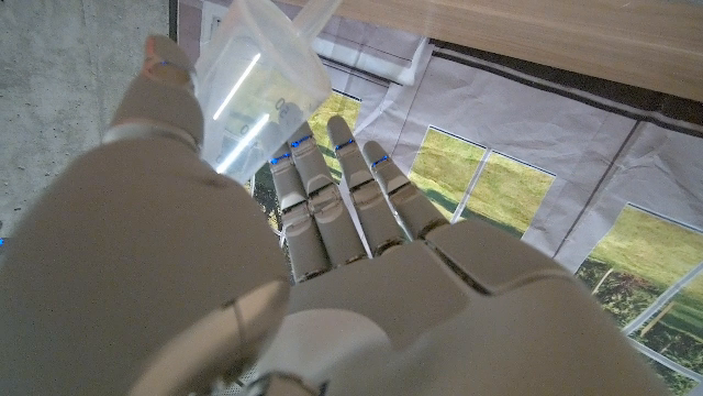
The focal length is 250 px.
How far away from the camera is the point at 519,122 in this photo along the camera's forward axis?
1.389 ft

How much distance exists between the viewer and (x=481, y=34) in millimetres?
350

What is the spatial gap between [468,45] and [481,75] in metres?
0.05

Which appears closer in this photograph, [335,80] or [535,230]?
[535,230]

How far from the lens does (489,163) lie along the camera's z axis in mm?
451

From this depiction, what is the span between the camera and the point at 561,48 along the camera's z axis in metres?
0.31

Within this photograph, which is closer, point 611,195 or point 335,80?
point 611,195

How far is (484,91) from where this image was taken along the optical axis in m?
0.43

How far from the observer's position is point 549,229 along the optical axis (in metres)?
0.43

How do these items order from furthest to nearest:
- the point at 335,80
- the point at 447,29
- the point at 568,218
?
the point at 335,80
the point at 568,218
the point at 447,29

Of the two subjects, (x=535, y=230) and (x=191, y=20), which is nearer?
(x=535, y=230)

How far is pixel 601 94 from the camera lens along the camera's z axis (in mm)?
377

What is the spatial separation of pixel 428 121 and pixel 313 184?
41.5cm

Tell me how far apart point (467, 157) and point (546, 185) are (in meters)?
0.13

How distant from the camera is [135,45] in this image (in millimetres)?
660

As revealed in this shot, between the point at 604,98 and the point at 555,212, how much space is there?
172 millimetres

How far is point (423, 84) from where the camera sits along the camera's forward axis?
0.47 meters

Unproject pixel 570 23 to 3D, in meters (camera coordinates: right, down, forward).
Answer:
(0.224, -0.165, 0.246)

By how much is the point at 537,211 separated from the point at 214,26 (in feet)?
2.68

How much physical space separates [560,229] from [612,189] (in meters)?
0.09

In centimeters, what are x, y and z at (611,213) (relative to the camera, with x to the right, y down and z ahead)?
(42.2, 1.5, 39.2)

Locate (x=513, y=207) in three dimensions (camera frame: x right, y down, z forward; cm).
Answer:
(30.3, 0.6, 44.4)

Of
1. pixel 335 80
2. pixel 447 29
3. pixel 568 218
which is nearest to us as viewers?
pixel 447 29
